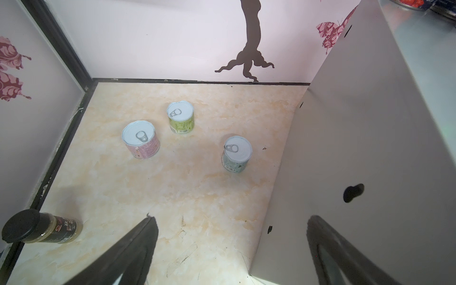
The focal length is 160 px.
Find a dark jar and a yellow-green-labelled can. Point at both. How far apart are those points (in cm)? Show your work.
Dark jar: pixel (56, 233), depth ~ 27.1 cm
Yellow-green-labelled can: pixel (181, 112), depth ~ 45.2 cm
Gap in the image plane ~ 26.8 cm
Depth gap = 45.2 - 27.1 = 18.1 cm
Distance = sqrt(gap in the image plane**2 + depth gap**2) = sqrt(26.8**2 + 18.1**2) = 32.3 cm
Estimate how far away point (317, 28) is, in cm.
60.0
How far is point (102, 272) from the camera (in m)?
0.058
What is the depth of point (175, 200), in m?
0.377
